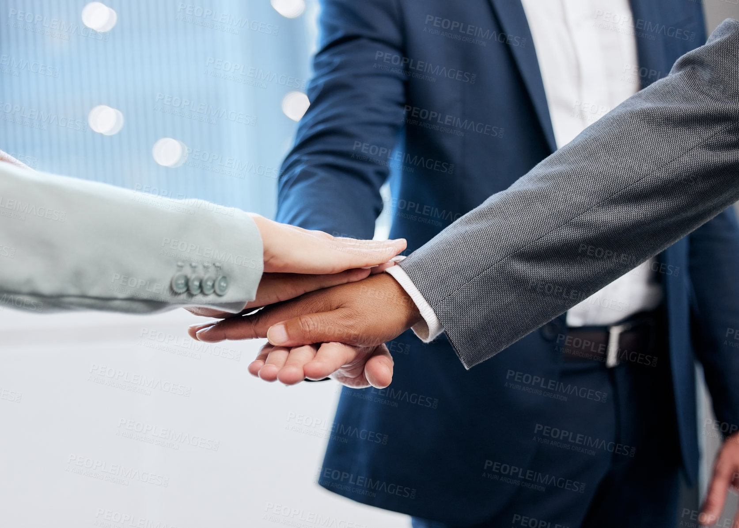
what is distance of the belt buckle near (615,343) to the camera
69.9 centimeters

